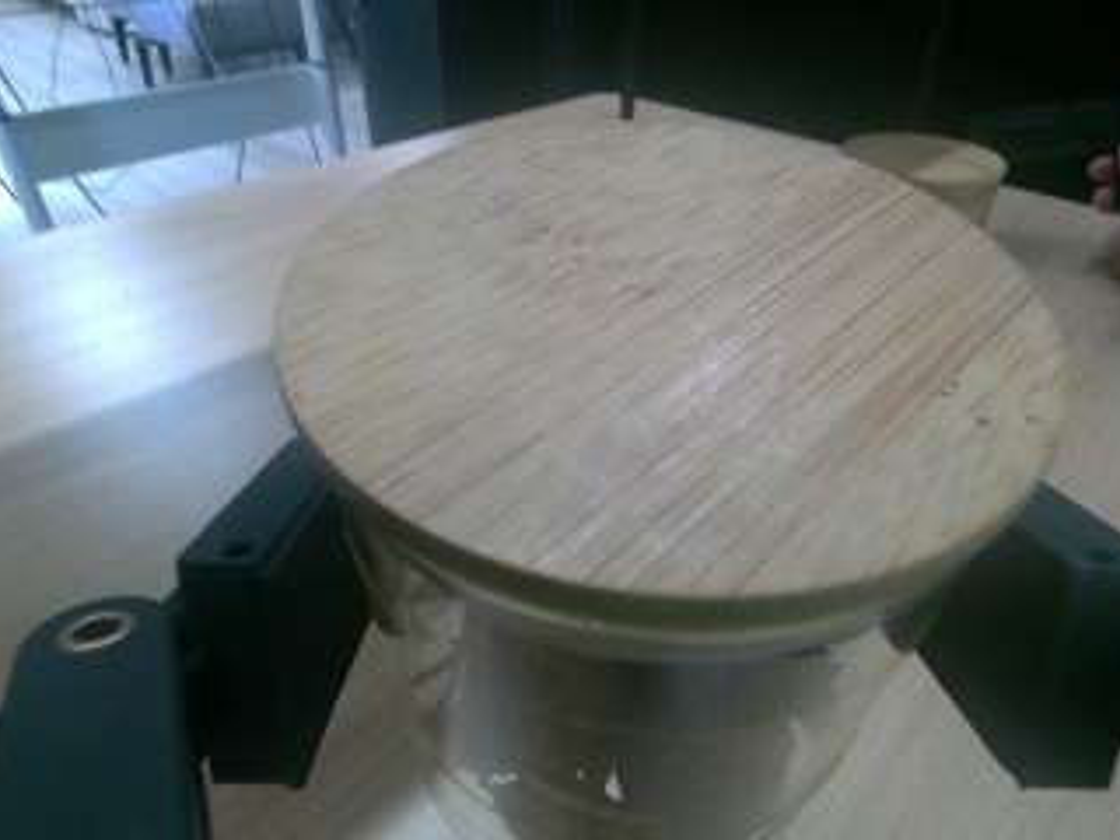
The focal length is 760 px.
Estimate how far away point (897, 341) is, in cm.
7.0
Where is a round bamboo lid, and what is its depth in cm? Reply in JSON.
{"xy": [673, 365], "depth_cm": 6.7}
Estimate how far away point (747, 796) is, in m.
0.07
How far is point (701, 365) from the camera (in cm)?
6.7
